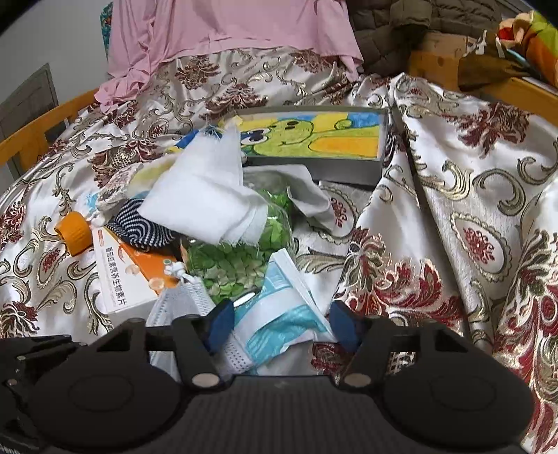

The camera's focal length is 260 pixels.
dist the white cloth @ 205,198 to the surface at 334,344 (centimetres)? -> approx. 14.1 centimetres
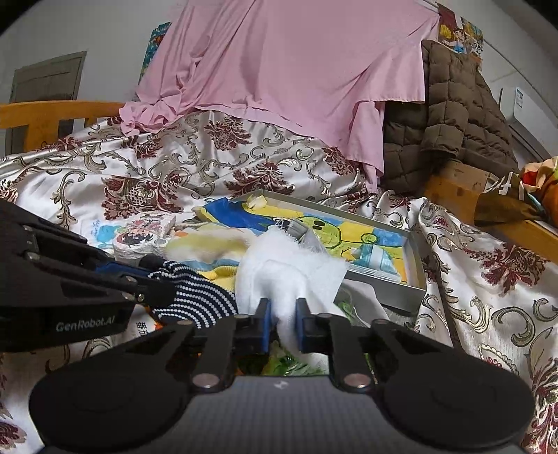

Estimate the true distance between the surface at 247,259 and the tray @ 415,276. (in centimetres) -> approx. 29.8 centimetres
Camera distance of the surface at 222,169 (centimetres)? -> approx. 62.1 centimetres
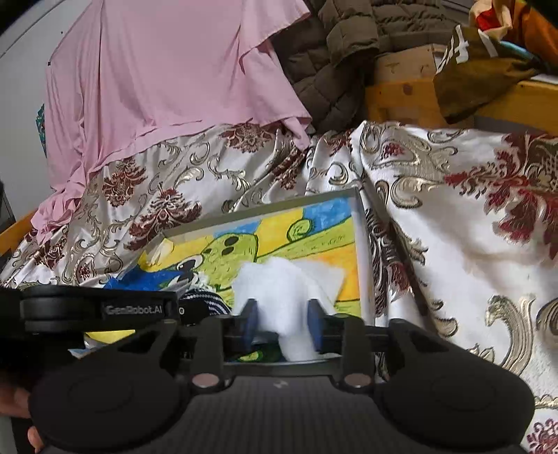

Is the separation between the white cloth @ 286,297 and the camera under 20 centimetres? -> yes
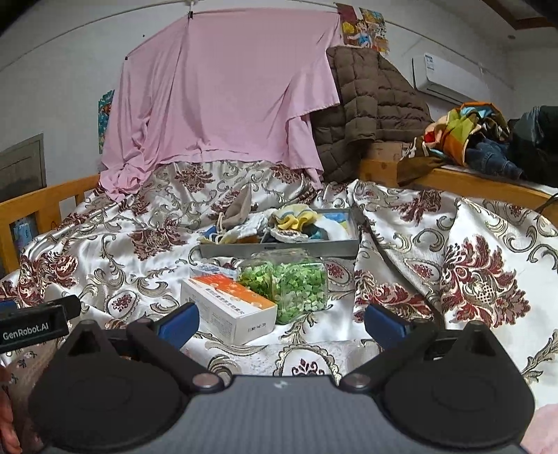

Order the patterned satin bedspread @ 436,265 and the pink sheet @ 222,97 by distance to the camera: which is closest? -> the patterned satin bedspread
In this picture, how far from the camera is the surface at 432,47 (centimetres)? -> approx. 135.2 centimetres
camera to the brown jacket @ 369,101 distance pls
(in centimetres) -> approx. 84.5 centimetres
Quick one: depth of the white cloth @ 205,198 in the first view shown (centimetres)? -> approx. 19.3 centimetres
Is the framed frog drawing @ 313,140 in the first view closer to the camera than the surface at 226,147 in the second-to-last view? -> yes
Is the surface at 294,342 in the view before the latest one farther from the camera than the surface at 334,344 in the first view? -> no
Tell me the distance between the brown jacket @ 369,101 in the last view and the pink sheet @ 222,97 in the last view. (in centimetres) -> approx. 75.8 centimetres
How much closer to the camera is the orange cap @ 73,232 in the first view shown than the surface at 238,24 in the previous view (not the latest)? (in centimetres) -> 46.8 centimetres
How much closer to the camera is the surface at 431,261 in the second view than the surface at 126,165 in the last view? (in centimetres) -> 65.3 centimetres
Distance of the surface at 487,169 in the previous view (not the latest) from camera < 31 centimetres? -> yes
